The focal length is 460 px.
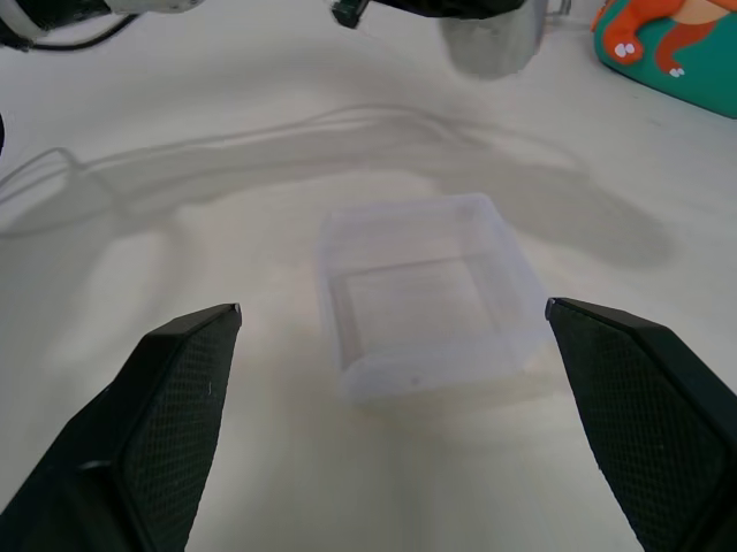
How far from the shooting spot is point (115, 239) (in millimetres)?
307

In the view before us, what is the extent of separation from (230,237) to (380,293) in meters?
0.110

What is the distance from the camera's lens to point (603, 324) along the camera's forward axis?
8.1cm

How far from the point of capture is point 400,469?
0.200 metres

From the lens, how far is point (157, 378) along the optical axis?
6.6 cm

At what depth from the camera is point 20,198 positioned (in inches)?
13.17

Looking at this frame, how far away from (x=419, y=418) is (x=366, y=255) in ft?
0.379

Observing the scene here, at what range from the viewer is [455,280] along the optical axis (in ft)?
0.934

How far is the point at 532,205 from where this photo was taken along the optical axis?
1.094 feet

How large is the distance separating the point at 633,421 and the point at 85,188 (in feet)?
1.247

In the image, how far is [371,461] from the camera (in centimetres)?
20.3

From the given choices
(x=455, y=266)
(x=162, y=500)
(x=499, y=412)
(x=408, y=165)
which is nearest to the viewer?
(x=162, y=500)

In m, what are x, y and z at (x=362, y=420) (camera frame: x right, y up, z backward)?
(0.001, -0.071, -0.218)

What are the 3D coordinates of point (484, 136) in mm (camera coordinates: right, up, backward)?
(110, 120, -399)

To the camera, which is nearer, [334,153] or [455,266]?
[455,266]

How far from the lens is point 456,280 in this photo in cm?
28.5

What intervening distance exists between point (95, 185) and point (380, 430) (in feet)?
0.938

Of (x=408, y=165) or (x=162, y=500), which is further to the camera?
(x=408, y=165)

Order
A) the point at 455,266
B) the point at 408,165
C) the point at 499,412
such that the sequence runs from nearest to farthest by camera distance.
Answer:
the point at 499,412
the point at 455,266
the point at 408,165

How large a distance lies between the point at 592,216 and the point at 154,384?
13.13 inches

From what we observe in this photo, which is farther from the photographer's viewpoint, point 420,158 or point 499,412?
point 420,158

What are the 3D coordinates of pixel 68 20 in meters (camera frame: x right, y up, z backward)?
(-0.177, 0.154, -0.276)

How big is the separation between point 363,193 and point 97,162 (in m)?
0.216
